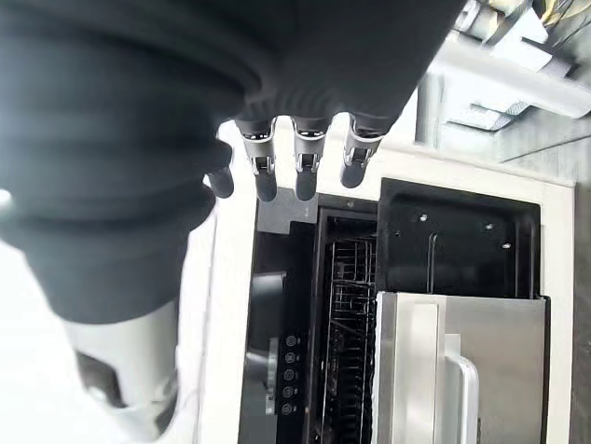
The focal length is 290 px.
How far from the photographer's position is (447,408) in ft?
1.138

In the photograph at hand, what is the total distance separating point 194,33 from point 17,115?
0.091 feet

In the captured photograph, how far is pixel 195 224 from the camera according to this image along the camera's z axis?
0.212 feet

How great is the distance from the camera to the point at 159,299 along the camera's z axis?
0.065 meters

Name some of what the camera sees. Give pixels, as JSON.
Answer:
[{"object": "wire rack", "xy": [350, 316]}]

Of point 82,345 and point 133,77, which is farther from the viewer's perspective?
point 82,345

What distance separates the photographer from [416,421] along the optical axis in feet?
1.120

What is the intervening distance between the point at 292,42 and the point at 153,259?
0.168ft

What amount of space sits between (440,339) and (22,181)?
406 mm

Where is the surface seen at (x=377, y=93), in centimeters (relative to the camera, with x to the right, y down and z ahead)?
(2.1, -3.2, 7.8)

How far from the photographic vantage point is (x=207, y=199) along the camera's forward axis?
6.6 centimetres

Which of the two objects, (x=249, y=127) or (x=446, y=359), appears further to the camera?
(x=446, y=359)

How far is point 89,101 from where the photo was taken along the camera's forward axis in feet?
0.136

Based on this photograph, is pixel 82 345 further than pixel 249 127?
No

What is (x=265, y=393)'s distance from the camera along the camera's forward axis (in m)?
0.463

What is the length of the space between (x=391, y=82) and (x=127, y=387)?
10.3 cm

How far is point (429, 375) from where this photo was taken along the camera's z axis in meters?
0.347

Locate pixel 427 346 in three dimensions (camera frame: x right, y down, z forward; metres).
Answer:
(0.155, 0.148, 0.350)
